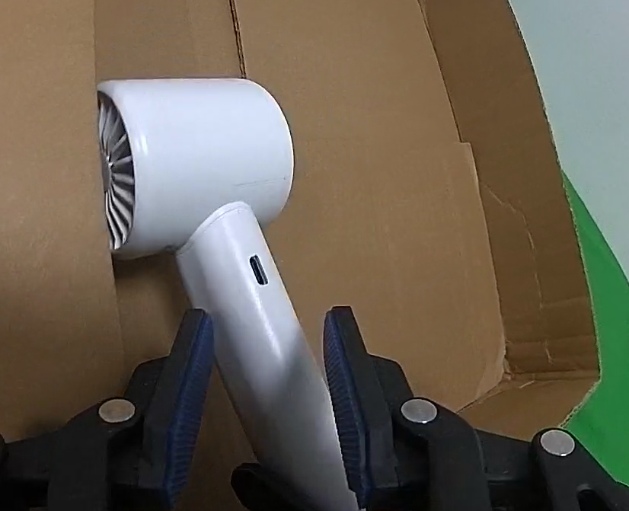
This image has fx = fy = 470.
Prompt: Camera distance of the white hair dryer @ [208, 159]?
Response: 13 centimeters

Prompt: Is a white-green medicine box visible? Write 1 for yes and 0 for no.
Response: 0

